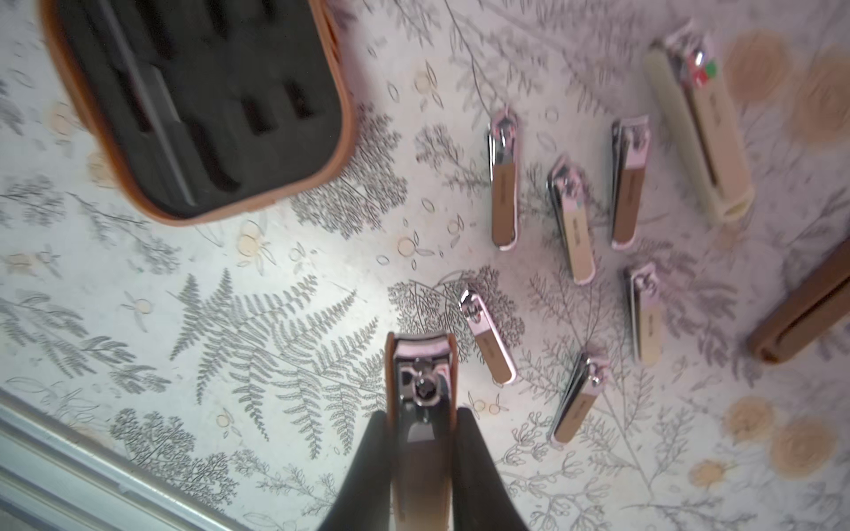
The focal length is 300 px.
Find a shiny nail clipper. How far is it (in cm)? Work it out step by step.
Pixel: (473, 308)
Opposite edges: (465, 290), (509, 383)
Size in the image = sqrt((509 - 465)**2 + (383 - 290)**2) = 103 px
True size ~ 5.7 cm
Distance from the camera = focal length * true size / size in the image = 300 * 5.7 / 103 = 16.6 cm
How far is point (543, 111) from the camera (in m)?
0.142
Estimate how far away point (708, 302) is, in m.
0.162
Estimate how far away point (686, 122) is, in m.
0.135
